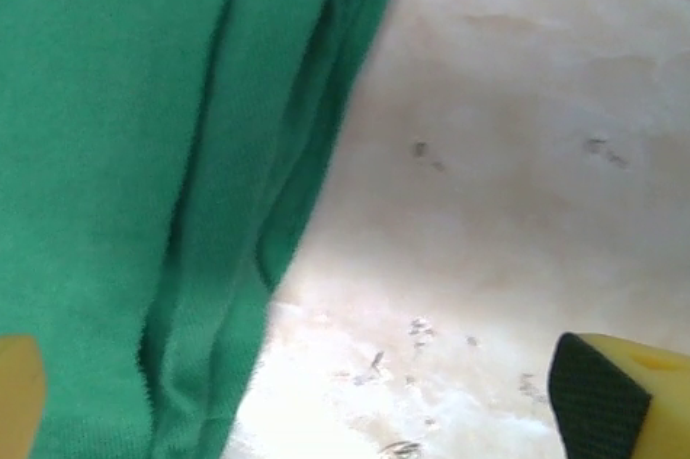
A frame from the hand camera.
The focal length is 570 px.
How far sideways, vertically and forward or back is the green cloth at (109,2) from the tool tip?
5.8 cm to the left, then 3.6 cm up, then 11.0 cm forward
